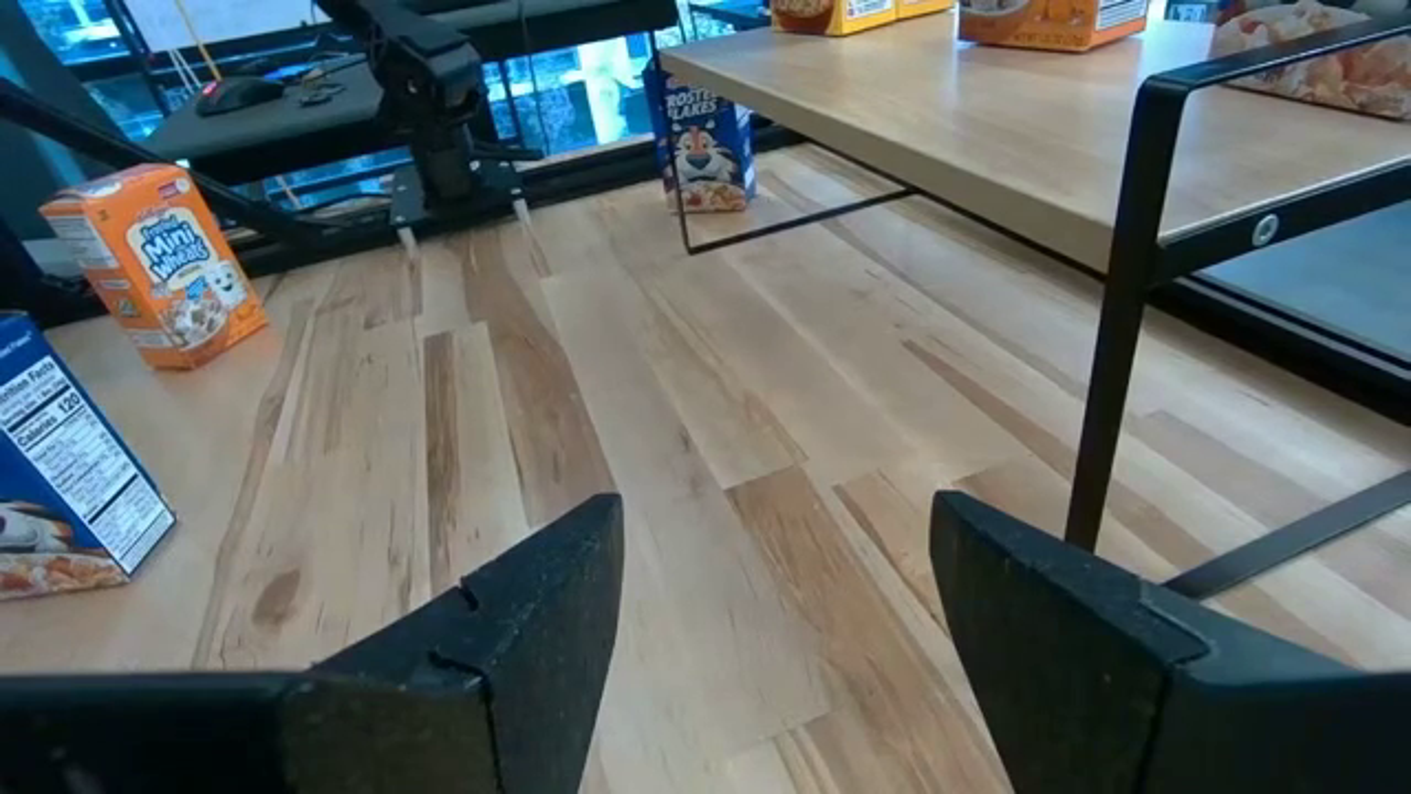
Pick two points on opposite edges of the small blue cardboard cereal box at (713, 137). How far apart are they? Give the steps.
True size: about 8.0 cm
Edges: (655, 144), (750, 134)
Apparent size = sqrt((750 - 655)^2 + (144 - 134)^2) = 96 px
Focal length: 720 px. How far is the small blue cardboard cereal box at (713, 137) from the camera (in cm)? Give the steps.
Depth = focal length * true size / apparent size = 720 * 8.0 / 96 = 60.0 cm
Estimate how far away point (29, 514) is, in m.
0.30
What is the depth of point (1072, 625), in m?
0.07
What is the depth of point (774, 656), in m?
0.25
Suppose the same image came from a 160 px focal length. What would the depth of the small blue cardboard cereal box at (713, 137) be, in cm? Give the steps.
Depth = focal length * true size / apparent size = 160 * 8.0 / 96 = 13.3 cm
